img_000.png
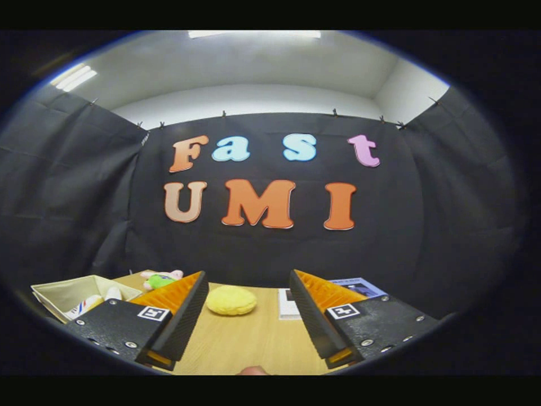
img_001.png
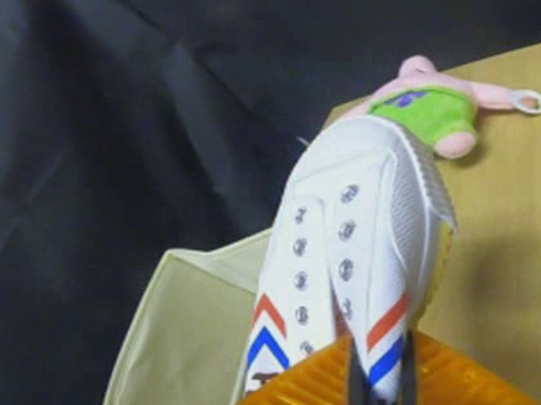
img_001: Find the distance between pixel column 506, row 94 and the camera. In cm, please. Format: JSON {"value_cm": 41.0}
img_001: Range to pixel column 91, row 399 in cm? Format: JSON {"value_cm": 76.9}
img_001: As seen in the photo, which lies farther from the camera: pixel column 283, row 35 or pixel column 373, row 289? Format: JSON {"value": "pixel column 283, row 35"}
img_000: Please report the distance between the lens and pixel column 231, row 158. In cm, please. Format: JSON {"value_cm": 87.1}
